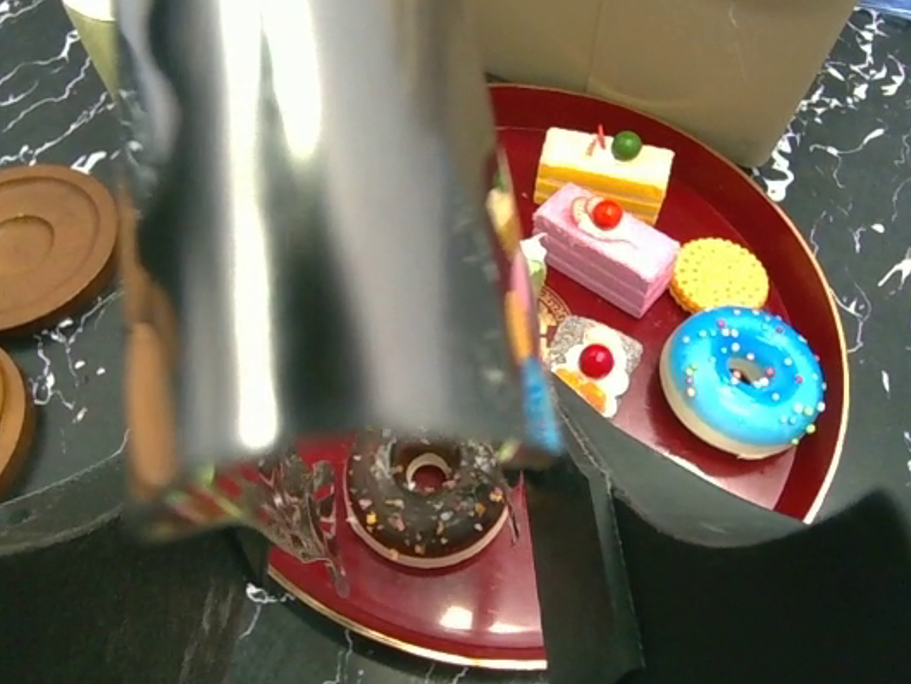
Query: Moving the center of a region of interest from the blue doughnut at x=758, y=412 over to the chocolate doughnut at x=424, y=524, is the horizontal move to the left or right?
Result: left
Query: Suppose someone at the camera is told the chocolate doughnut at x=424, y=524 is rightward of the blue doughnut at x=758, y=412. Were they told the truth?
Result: no
